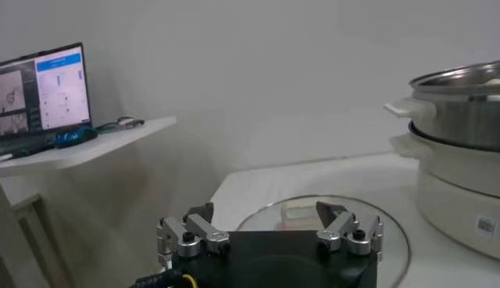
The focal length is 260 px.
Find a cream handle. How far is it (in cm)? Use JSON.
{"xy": [412, 108], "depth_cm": 34.7}
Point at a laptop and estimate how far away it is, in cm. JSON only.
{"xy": [44, 95], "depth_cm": 74.9}
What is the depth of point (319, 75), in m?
0.69
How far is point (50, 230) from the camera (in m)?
1.03
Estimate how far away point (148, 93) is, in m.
0.79
